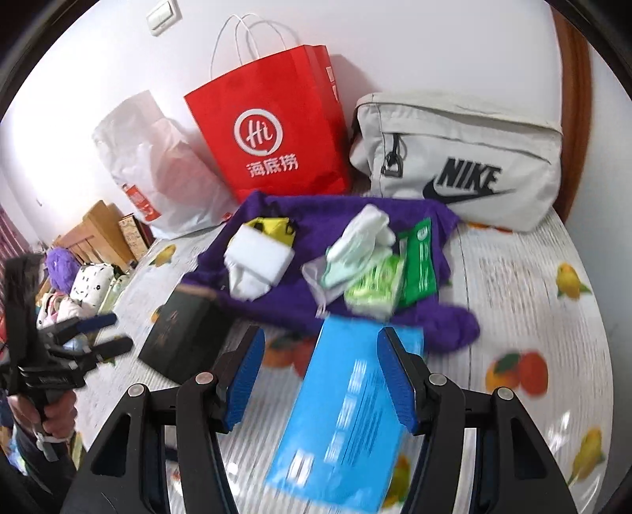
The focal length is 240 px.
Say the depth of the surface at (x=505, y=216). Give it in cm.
Somewhere near 27.4cm.

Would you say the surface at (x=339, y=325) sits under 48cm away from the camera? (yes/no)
yes

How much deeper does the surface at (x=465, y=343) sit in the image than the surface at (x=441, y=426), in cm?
The surface at (x=465, y=343) is 15.5cm farther back.

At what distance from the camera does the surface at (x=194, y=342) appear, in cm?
The camera is 23.6cm from the surface at (x=194, y=342).

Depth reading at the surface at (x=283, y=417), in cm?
I'd estimate 21.2cm.

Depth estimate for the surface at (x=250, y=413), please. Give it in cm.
It's about 22.0cm away.

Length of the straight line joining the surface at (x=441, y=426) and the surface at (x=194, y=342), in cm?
That's roughly 25.7cm.

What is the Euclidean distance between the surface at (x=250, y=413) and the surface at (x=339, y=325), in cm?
I'd say 14.2cm.

